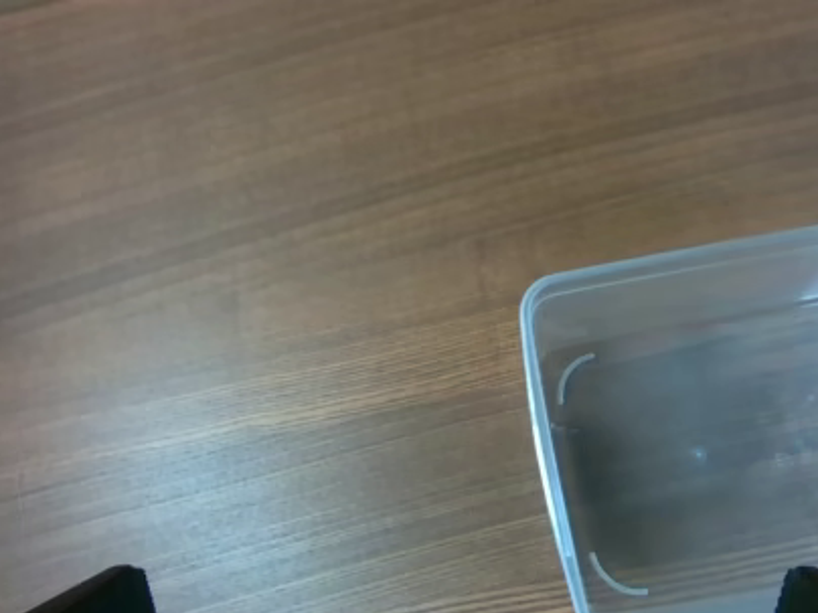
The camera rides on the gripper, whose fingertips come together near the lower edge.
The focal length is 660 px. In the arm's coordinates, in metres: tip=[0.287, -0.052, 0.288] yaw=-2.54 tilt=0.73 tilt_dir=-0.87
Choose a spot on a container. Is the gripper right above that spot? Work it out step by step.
Container: at (742, 466)
Spot straight below the gripper: (510, 562)
Offset right in the picture ~ 0.138 m
Offset up in the picture ~ 0.057 m
Picture right, in the arm's axes = (cos(yaw), sin(yaw)) = (cos(-2.54), sin(-2.54)) = (-0.824, -0.566)
Picture up, in the arm's axes = (-sin(yaw), cos(yaw)) = (0.566, -0.824)
Move = offset right * picture right + offset up * picture up = 0.138 * (-0.824, -0.566) + 0.057 * (0.566, -0.824) = (-0.081, -0.125) m
Goal = tip + move = (0.287, -0.052) + (-0.081, -0.125) = (0.206, -0.177) m
Length of the move = sqrt((-0.081)**2 + (-0.125)**2) = 0.149 m
Lined up (within 0.02 m)? 0.149 >= 0.02, so no
